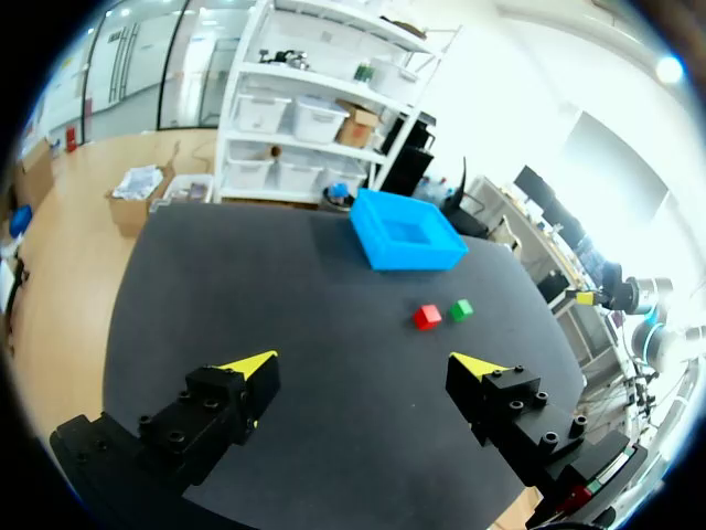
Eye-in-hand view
**How far is the point at column 435, row 383 from me, looking through this camera?**
Around 12.3 inches

**Tell me the distance from the viewpoint to the point at column 527, row 366.**
Around 16.6 inches

**Say the depth of the point at column 469, row 186.**
Around 98.6 inches

**From this vantage point, how far off is the point at column 246, row 255?**
Around 12.8 inches

**i need the depth for the point at column 345, row 282**
Around 14.8 inches

**Given the point at column 172, row 320 and the point at column 500, row 374, return the one closer to the camera.**
The point at column 500, row 374

